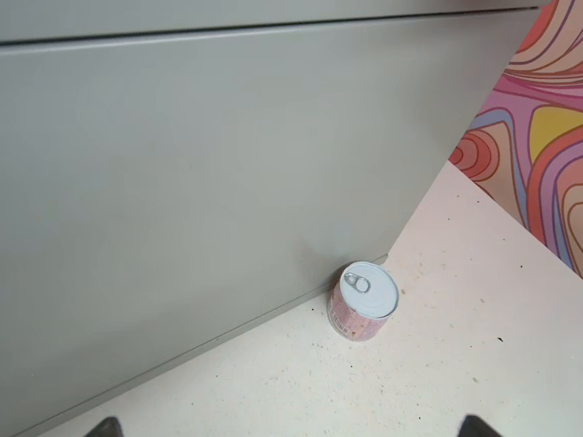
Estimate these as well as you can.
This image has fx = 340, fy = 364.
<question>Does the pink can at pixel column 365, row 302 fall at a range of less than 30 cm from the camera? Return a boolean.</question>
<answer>false</answer>
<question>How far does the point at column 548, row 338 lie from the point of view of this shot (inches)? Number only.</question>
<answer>19.1</answer>
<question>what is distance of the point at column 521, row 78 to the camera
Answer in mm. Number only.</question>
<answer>635</answer>
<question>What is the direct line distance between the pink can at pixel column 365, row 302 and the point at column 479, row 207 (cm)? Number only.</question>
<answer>37.7</answer>
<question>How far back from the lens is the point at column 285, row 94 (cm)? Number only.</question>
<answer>19.2</answer>
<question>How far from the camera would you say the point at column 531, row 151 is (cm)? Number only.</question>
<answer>65.1</answer>
